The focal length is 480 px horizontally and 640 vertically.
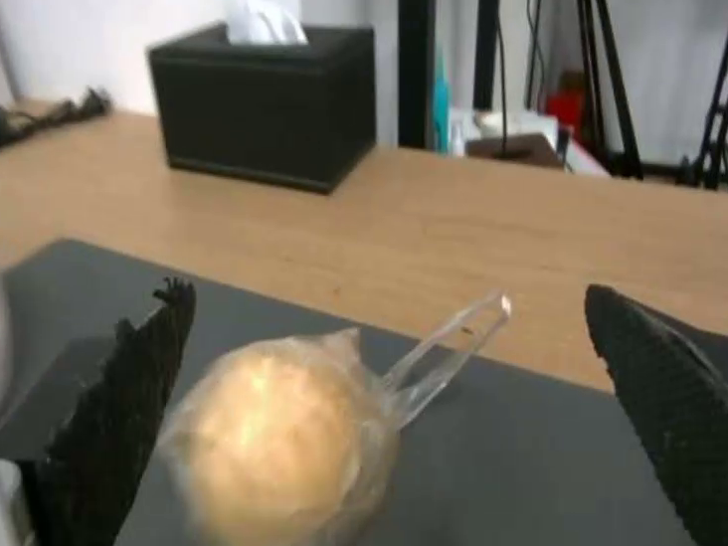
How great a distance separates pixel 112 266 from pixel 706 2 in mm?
2581

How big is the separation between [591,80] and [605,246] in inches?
84.52

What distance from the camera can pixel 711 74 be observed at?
221.3cm

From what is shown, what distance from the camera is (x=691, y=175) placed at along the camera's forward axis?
1.991 meters

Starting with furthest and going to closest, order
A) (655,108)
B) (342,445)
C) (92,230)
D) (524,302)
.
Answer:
(655,108) → (92,230) → (524,302) → (342,445)

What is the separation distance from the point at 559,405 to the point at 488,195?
212mm

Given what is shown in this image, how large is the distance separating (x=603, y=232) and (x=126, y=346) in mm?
377

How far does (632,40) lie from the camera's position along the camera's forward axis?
2297 mm

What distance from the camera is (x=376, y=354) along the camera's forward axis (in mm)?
293

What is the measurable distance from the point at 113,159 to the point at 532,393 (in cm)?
50.3

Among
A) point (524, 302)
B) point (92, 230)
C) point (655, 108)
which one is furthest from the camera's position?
point (655, 108)

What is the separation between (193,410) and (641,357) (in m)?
0.161

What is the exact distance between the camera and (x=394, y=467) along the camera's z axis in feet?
0.762

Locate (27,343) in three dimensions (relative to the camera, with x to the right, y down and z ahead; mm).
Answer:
(-225, 35, 318)

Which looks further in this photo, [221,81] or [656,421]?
[221,81]

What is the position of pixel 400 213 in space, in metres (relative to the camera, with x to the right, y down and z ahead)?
(0.032, -0.039, 0.425)

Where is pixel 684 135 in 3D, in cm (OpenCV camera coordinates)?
(153.7, -49.3, 234.2)

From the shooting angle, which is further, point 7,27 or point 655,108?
point 655,108

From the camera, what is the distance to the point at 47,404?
7.7 cm

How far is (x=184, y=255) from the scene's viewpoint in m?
0.393

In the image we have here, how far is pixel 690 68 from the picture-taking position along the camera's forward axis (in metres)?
2.237

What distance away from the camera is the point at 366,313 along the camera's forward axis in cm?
32.2

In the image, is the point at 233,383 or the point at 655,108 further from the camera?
the point at 655,108
